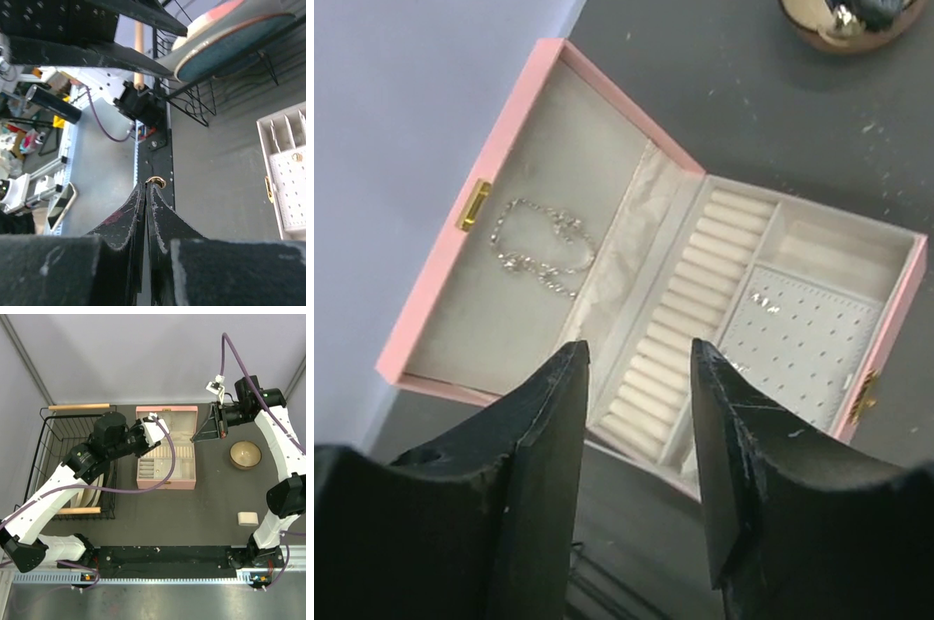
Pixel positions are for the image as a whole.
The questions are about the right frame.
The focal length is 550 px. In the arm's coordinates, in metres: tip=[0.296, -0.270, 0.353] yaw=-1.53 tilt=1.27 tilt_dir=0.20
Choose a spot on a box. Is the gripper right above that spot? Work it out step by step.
Box: pixel (443, 277)
Spot straight below the gripper: (839, 443)
Error right in the image ≈ -0.168 m
Error up in the image ≈ 0.080 m
Image right, in the arm's axes = (cos(yaw), sin(yaw)) = (cos(-1.53), sin(-1.53)) = (0.041, -0.999)
Image up, in the arm's axes = (-sin(yaw), cos(yaw)) = (0.999, 0.041)
Move = error right * image right + error up * image up = -0.168 * (0.041, -0.999) + 0.080 * (0.999, 0.041) = (0.073, 0.171) m
Target = tip + move = (0.296, -0.270) + (0.073, 0.171) = (0.369, -0.099) m
Length of the move = sqrt(0.073^2 + 0.171^2) = 0.186 m
Lined up (within 0.02 m)? 0.186 >= 0.02, so no
